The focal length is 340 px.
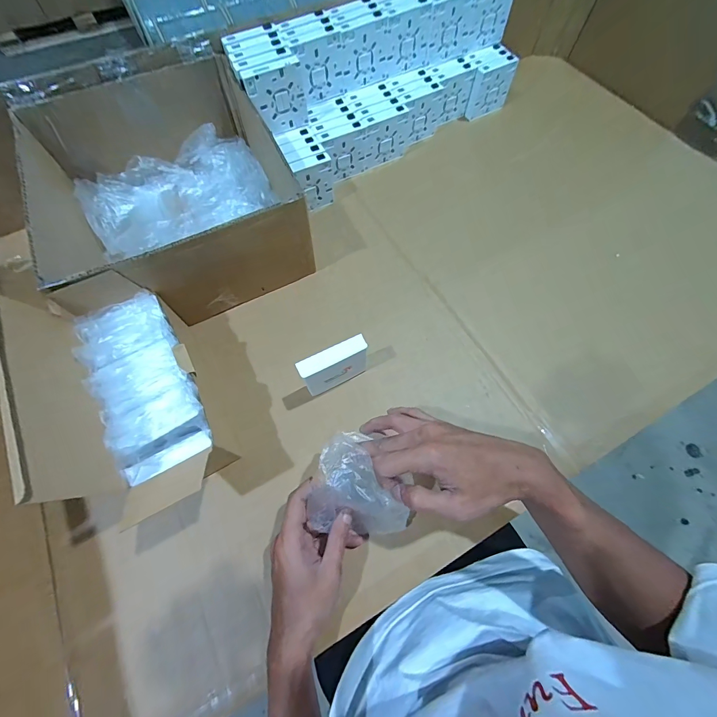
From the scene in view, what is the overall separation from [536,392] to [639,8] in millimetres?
785

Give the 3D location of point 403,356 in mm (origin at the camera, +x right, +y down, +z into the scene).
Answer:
(65, -3, 492)

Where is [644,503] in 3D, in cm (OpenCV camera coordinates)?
(97.6, 49.5, 115.4)

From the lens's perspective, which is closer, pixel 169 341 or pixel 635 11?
pixel 169 341

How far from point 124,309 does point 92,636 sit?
355mm

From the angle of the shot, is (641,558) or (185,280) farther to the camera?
(185,280)

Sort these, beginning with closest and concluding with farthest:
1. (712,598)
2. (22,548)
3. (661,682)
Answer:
(661,682) → (712,598) → (22,548)

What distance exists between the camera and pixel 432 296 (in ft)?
1.748

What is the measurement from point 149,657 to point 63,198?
0.597 meters

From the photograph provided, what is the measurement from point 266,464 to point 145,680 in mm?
233

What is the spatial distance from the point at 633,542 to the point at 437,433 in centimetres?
20.1

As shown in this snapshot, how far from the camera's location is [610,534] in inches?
11.58

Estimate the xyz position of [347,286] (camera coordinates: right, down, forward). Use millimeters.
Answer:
(-17, -116, 542)

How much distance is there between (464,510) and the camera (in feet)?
0.888

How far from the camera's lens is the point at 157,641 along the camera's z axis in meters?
0.356

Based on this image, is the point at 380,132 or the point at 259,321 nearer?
the point at 259,321

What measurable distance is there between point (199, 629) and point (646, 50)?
3.952 feet

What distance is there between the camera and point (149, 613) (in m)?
0.366

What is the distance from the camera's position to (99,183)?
55.9cm

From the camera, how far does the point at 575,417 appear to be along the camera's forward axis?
467 millimetres

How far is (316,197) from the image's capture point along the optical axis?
0.582 meters

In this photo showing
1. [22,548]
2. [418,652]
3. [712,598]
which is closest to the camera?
[712,598]

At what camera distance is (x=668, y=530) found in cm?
112.2
